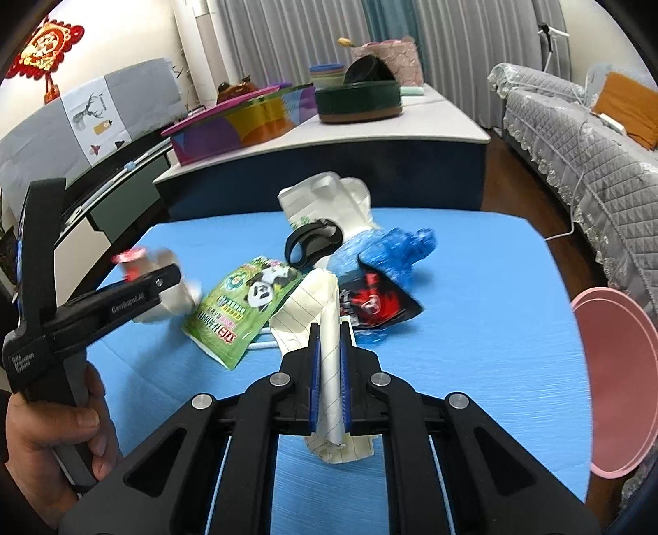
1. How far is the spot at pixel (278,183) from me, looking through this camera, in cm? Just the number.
34.5
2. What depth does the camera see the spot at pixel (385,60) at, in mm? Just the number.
562
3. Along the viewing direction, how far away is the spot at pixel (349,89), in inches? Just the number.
11.6
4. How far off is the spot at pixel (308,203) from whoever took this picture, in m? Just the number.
0.276
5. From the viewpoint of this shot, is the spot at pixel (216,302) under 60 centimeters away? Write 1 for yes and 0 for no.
1
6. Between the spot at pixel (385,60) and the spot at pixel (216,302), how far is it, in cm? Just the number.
80.1
